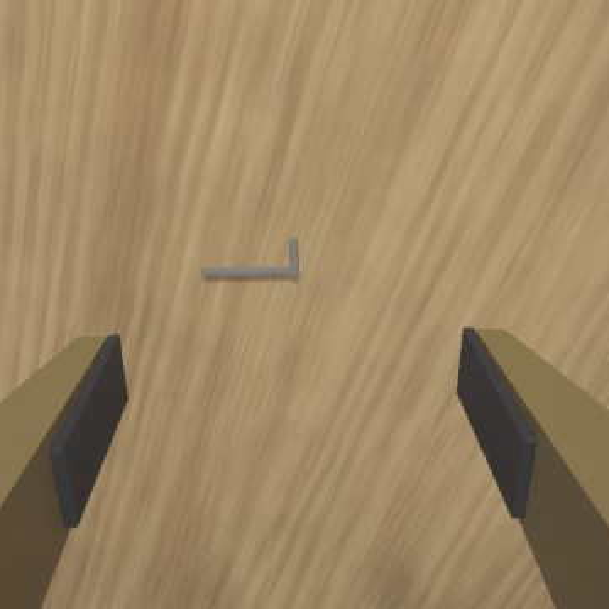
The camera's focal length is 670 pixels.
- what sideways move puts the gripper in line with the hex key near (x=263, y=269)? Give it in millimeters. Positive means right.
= -10
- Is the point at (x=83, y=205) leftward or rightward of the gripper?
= left
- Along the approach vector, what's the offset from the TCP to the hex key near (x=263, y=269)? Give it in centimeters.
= 13.2
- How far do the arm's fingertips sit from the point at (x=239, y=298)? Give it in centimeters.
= 14.6
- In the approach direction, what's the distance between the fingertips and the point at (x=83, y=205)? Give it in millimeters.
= 138
